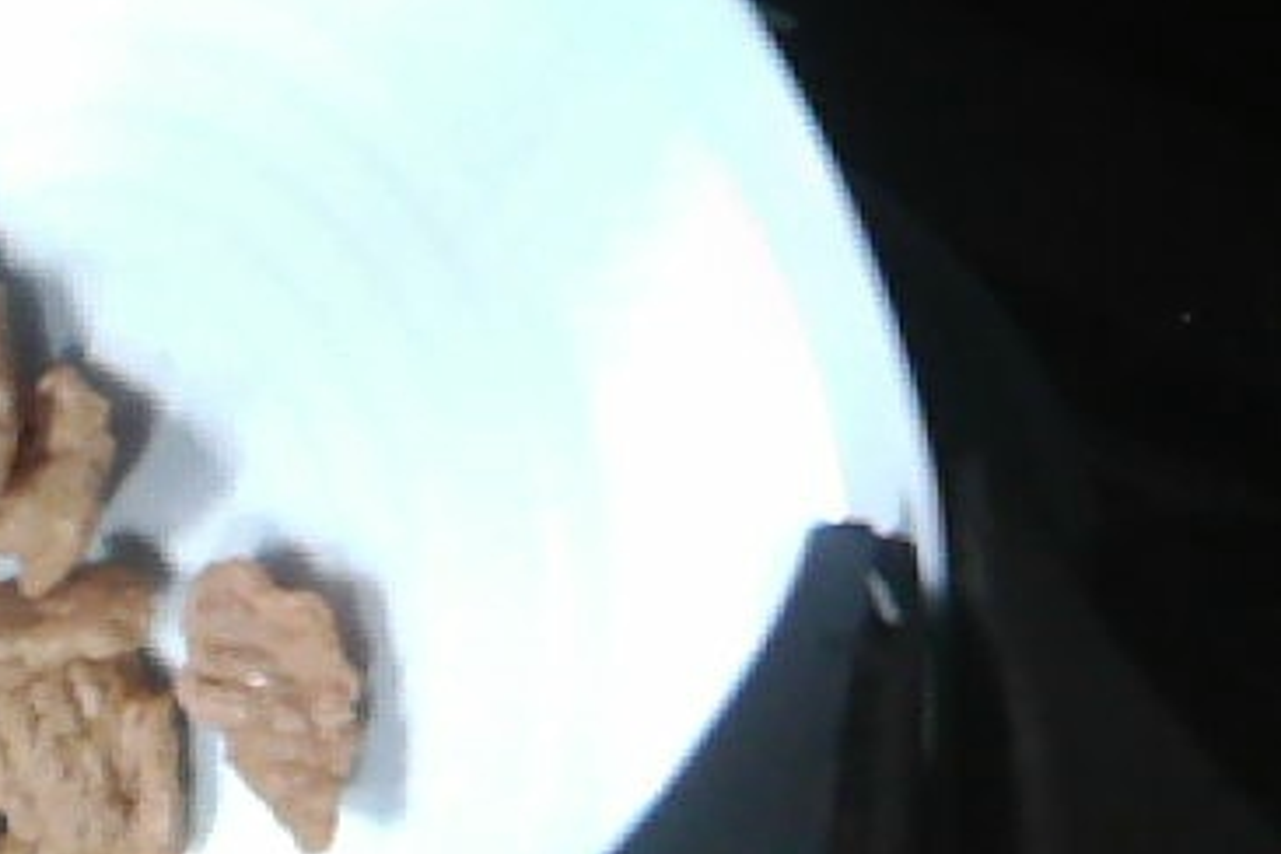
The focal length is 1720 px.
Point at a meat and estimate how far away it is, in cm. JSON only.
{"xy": [267, 673], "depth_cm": 14.1}
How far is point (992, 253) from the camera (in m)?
0.210
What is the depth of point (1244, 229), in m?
0.207
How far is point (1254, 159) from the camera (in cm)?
20.8
